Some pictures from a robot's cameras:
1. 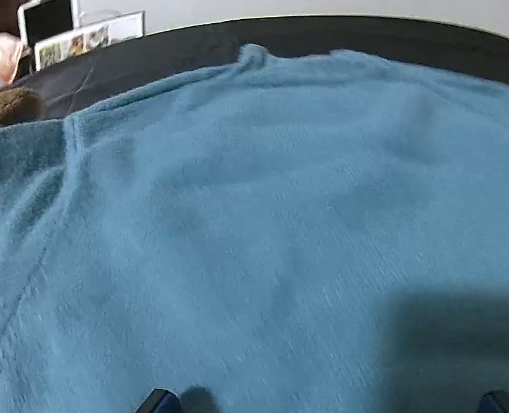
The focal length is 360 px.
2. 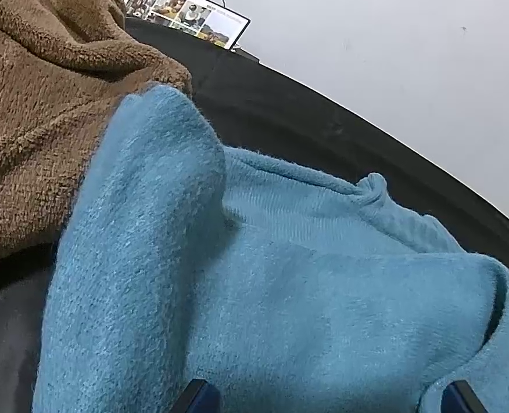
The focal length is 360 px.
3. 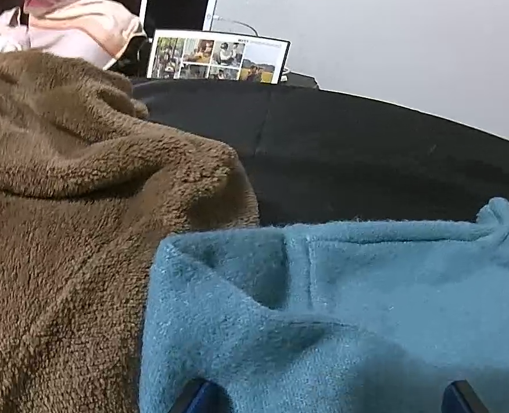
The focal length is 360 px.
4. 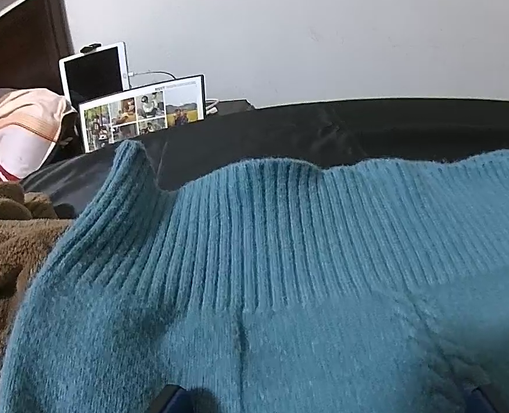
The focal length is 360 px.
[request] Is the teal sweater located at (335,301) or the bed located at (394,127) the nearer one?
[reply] Of the bed located at (394,127) and the teal sweater located at (335,301), the one nearer the lens is the teal sweater.
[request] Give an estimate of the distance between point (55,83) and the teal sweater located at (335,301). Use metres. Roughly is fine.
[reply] Straight-line distance, point (55,83) to the teal sweater located at (335,301): 1.04 metres.
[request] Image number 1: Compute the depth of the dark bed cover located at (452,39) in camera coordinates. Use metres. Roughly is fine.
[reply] Seen from the camera, the dark bed cover located at (452,39) lies at a depth of 0.37 metres.
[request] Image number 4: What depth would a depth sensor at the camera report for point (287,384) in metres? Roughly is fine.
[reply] The range from the camera to point (287,384) is 0.11 metres.
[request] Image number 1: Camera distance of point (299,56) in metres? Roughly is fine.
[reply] Looking through the camera, point (299,56) is about 0.31 metres away.
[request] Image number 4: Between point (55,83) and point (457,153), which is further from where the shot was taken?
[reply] Comparing point (457,153) with point (55,83), the object at greater depth is point (55,83).
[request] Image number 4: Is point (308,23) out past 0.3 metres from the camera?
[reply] yes
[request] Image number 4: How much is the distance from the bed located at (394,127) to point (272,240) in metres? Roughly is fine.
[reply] Going straight from the bed located at (394,127) to point (272,240) covers 0.19 metres.
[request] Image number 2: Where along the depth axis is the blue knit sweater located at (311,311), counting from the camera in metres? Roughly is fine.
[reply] The blue knit sweater located at (311,311) sits 0.15 metres from the camera.
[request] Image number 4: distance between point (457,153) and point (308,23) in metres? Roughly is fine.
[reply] A string stretched from point (457,153) to point (308,23) would measure 0.65 metres.
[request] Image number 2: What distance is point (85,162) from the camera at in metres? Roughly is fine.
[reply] Relative to the camera, point (85,162) sits at a depth of 0.14 metres.
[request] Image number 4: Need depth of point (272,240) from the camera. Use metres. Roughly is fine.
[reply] The camera sees point (272,240) at a depth of 0.16 metres.
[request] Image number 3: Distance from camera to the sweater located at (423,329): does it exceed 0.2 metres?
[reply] no
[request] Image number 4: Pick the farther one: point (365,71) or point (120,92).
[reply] Of point (365,71) and point (120,92), the camera is farther from point (365,71).
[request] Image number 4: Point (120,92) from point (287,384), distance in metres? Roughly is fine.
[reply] The vector from point (120,92) to point (287,384) has a length of 0.71 metres.
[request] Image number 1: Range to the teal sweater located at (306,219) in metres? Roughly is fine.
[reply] The range from the camera to the teal sweater located at (306,219) is 0.16 metres.
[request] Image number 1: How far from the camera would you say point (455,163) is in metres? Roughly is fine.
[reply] The picture puts point (455,163) at a depth of 0.19 metres.
